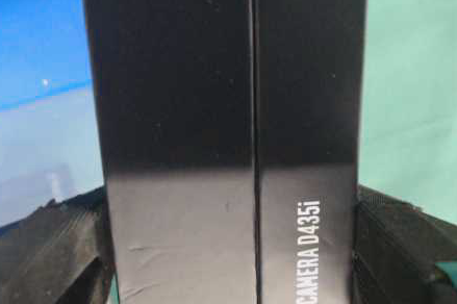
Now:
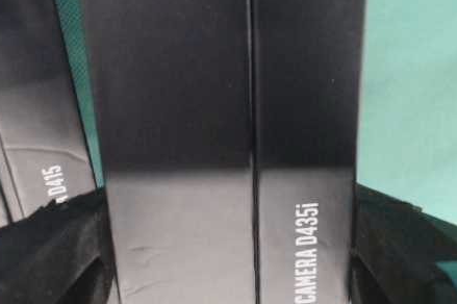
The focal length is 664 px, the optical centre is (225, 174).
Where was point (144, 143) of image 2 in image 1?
moved
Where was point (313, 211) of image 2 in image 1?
moved
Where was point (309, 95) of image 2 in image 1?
moved
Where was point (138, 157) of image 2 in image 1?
moved
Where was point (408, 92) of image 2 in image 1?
hidden
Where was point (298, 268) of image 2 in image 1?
moved
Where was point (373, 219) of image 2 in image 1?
on the gripper
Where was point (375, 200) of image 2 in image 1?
on the gripper
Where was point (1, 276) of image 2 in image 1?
on the gripper
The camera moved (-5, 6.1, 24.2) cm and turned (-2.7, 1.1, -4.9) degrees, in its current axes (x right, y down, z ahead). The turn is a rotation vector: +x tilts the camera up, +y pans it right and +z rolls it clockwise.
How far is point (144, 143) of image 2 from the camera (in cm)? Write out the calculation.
Same point in image 1: it moved, so can't triangulate
Depth ≈ 13.4 cm
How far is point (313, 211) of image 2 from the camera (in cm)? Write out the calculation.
Same point in image 1: it moved, so can't triangulate
Depth ≈ 14.2 cm
